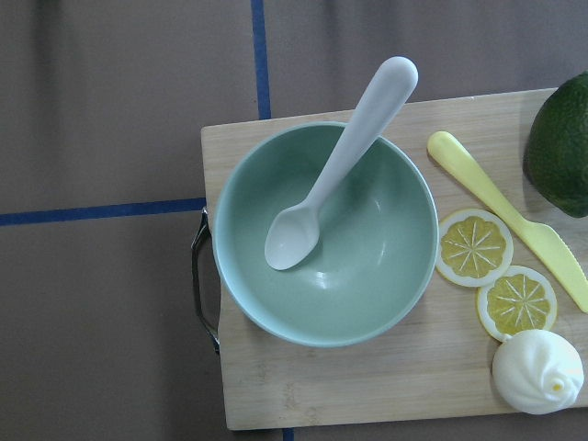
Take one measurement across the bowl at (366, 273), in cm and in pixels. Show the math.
Physical size ≈ 13.5 cm
Opposite edges: (325, 122), (325, 346)
Size in pixels = 346 - 122 = 224 px
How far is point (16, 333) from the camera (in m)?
0.358
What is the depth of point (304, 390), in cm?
32.6
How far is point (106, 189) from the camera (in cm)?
35.4
